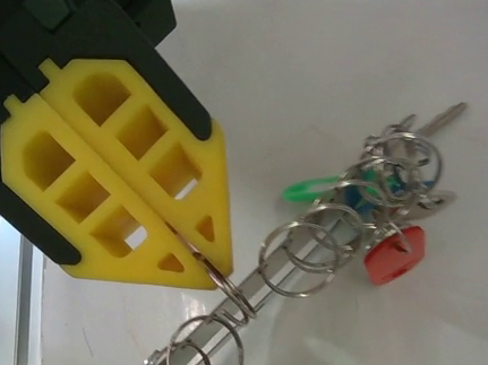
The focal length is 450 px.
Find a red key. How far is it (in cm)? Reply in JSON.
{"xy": [388, 260], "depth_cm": 16.2}
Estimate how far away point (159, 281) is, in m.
0.108
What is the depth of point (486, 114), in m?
0.185
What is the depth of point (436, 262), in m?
0.177
